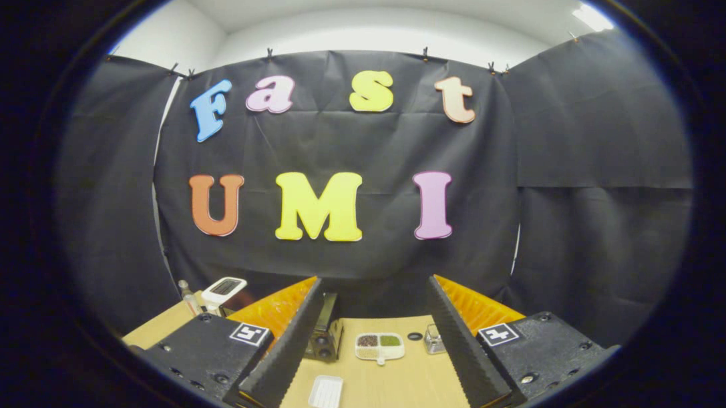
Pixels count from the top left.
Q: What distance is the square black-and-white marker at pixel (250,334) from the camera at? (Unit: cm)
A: Around 6.4 centimetres.
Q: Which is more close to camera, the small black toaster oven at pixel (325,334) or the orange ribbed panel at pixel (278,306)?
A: The orange ribbed panel.
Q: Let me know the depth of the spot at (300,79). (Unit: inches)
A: Around 32.3 inches.
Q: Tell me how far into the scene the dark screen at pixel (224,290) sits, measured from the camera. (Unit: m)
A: Around 0.634 metres.
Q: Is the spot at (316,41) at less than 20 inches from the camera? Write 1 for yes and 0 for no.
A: 0
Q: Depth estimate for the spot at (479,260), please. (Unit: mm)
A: Around 821 millimetres.
